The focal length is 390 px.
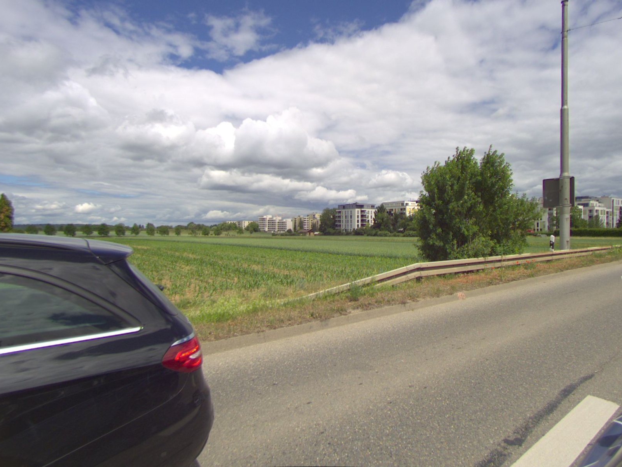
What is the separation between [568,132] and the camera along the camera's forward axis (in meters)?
15.9

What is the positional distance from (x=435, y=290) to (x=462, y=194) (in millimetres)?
3683

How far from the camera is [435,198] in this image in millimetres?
10625

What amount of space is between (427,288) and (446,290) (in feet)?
1.26

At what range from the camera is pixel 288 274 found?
814 inches

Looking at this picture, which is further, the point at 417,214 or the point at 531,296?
the point at 417,214

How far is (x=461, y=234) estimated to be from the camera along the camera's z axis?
10.7 m

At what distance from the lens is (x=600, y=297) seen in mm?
8249

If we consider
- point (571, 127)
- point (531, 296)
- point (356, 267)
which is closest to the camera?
point (531, 296)

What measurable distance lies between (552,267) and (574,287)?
8.11 ft

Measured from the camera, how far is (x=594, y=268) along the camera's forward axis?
13686mm

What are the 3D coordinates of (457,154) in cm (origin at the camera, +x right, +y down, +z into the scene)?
(405, -211, 1059)

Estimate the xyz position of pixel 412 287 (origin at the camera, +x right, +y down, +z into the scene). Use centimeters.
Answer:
(209, 108, 792)

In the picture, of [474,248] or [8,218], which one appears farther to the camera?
[8,218]

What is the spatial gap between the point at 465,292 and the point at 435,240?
240 centimetres

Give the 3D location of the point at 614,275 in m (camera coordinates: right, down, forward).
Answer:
(9.47, 1.26, 11.95)

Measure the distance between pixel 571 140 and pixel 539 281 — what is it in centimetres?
865

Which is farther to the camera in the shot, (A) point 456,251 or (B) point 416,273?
(A) point 456,251

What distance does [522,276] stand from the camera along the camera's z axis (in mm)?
10379

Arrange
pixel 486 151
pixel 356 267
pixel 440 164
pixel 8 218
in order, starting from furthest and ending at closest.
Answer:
pixel 356 267 → pixel 8 218 → pixel 440 164 → pixel 486 151

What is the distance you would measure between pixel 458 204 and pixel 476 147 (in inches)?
64.4

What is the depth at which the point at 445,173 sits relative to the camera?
412 inches

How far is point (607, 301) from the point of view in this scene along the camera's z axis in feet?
25.8
